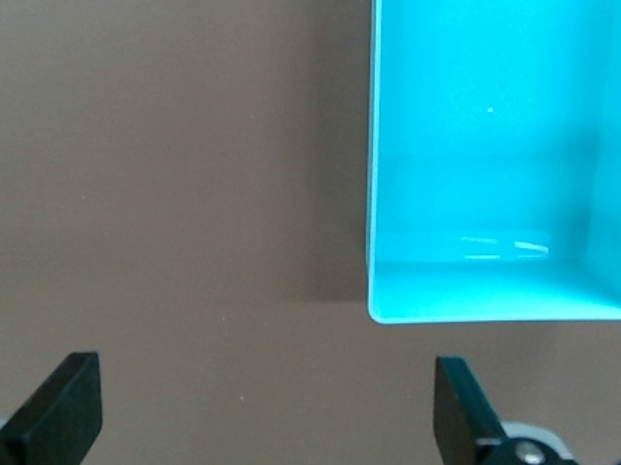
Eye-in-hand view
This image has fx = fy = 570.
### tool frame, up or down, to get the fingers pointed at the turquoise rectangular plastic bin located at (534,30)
Up

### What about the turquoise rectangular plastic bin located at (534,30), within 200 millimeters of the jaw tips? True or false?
False

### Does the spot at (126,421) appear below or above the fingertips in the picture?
Below

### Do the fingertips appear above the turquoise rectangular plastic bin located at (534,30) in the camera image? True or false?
False

